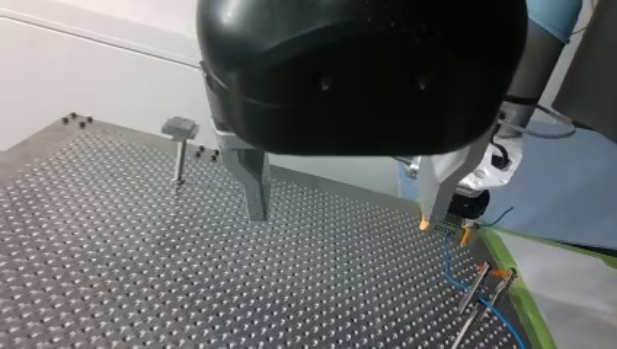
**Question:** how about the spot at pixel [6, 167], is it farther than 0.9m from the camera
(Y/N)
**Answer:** N.

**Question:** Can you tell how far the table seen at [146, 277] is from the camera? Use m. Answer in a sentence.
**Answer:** As far as I can tell, the table seen at [146, 277] is 0.519m from the camera.

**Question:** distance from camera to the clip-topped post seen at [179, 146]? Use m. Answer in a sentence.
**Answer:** In this image, the depth of the clip-topped post seen at [179, 146] is roughly 0.693m.

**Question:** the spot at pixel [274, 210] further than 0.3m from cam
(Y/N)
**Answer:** Y.

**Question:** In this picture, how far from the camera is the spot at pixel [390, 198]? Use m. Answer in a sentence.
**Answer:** The camera is separated from the spot at pixel [390, 198] by 0.885m.

